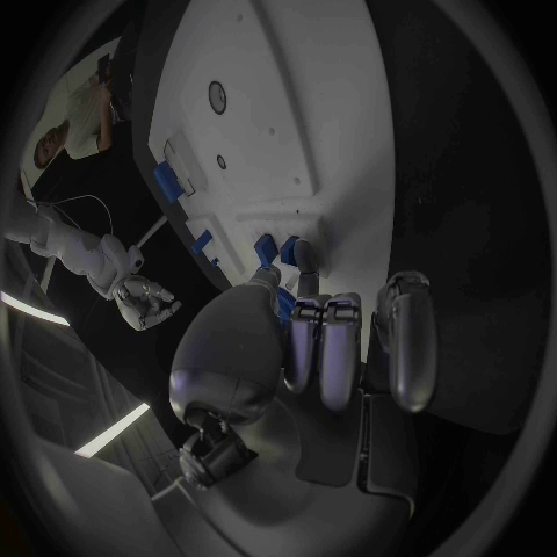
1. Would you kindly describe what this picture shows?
A wide, round-edged view shows a robotic hand reaching toward blue pieces on a white surface, with another robotic arm and a person off to the side.
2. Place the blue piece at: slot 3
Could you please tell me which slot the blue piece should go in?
The blue piece should go in slot 3.
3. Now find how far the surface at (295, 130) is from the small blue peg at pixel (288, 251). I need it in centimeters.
8 cm
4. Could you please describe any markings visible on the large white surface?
The white surface has dark-rimmed round markings and a few small spots.
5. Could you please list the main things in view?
Robotic hands, blue pieces, white surface, person, ceiling lights
